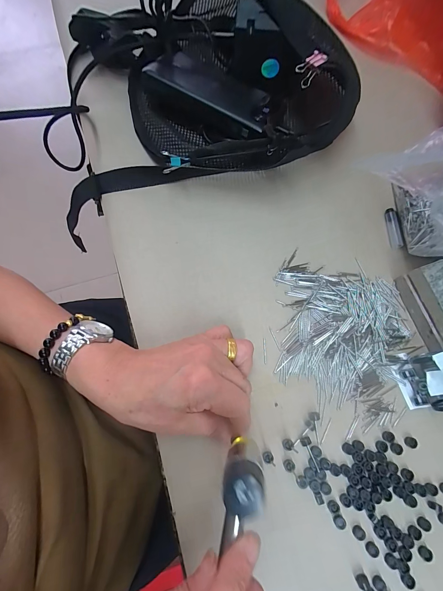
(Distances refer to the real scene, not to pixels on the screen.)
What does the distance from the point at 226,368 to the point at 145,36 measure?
1.181 ft

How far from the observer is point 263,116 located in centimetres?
29.5

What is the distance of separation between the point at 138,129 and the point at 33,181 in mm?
1160

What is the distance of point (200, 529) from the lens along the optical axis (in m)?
0.228

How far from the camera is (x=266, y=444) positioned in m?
0.244

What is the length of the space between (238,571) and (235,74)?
438mm

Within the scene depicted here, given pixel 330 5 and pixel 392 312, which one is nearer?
pixel 392 312

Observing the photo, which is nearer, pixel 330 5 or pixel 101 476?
pixel 101 476

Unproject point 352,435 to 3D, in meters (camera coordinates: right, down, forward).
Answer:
(0.118, 0.126, 0.248)

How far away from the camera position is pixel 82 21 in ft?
0.949

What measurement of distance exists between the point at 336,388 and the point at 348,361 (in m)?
0.028

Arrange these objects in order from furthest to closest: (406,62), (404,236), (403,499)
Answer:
(406,62) → (404,236) → (403,499)

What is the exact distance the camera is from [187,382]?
19.3 centimetres

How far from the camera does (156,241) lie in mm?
293

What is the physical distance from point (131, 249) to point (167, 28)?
0.817 feet

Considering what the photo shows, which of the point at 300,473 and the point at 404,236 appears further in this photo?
the point at 404,236

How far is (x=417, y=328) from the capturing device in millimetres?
274

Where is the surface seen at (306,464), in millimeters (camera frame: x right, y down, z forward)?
(74, 147, 240)

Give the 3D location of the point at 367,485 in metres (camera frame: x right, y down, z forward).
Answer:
(0.125, 0.162, 0.235)

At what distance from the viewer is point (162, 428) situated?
0.207 meters

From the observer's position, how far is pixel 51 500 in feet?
0.642

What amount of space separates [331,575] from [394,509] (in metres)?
0.074

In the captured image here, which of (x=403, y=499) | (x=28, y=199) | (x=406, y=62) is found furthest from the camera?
(x=28, y=199)
